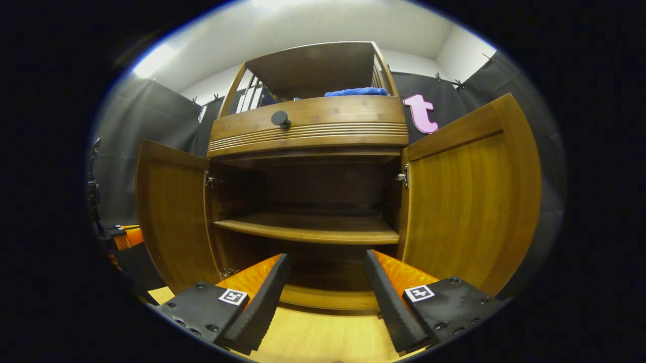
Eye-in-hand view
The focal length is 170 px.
Prompt: Based on this photo, what's the distance between the surface at (310, 143) and the surface at (240, 156)?
Response: 0.24 m

Prompt: Compute the depth of the surface at (221, 197) in camera coordinates.
Response: 0.53 m

Prompt: I want to know how far the surface at (240, 156) is from the camera.
Response: 0.45 m

Prompt: Find the distance between the surface at (310, 143) and the camera.
Response: 0.40 m

Prompt: Compared with the surface at (367, 68), is the surface at (405, 190) farther from the camera? Write 1 for yes and 0 for no.
Response: 0

Prompt: Of the surface at (209, 196) and the surface at (347, 104), which one is farther from the camera?
Response: The surface at (209, 196)

Prompt: What's the length of the vector from the surface at (367, 68) to the surface at (347, 104)?
Response: 0.48 m

Prompt: how far between the surface at (405, 190) and the surface at (221, 197)
Response: 0.62 m

